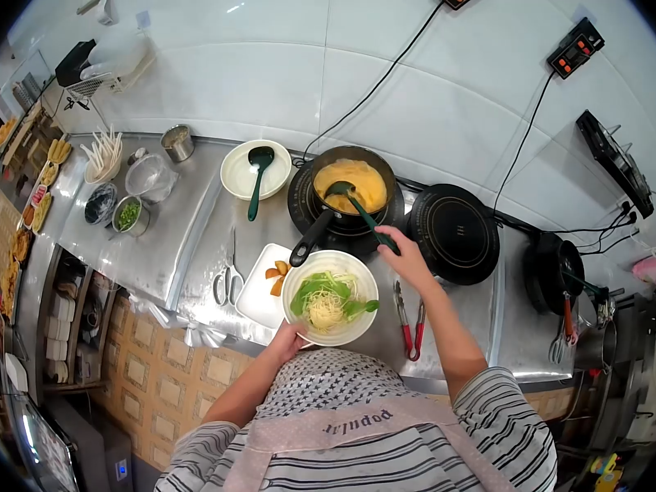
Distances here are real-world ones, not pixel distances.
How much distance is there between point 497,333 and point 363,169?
2.249 ft

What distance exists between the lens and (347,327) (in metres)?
0.592

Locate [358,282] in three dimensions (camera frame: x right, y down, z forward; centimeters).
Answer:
(7.8, 9.2, 62.7)

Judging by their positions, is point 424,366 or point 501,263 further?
point 501,263

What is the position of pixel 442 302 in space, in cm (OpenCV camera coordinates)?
(20.3, 10.1, 40.8)

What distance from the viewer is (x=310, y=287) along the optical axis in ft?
2.064

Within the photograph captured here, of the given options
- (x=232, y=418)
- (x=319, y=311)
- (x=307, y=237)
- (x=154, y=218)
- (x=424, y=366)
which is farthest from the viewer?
(x=154, y=218)

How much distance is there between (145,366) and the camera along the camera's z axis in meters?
1.186

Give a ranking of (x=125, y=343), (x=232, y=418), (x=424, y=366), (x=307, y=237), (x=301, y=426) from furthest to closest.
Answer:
(x=125, y=343) > (x=424, y=366) > (x=307, y=237) > (x=232, y=418) > (x=301, y=426)

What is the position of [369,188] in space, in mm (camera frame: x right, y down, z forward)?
(111, -153, 657)

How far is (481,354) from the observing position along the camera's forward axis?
0.363 metres

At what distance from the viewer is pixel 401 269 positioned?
1.458 feet

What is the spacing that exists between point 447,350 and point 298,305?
14.25 inches

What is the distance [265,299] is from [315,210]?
27.0 cm

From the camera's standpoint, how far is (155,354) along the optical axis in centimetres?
123.1

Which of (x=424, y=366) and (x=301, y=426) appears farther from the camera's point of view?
(x=424, y=366)

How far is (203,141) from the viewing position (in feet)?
2.667

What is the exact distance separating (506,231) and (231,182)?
3.311ft

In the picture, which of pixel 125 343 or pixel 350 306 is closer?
pixel 350 306

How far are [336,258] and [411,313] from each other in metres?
0.253

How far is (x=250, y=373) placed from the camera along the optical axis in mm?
425

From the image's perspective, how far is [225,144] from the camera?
820mm

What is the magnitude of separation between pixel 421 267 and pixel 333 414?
296 mm
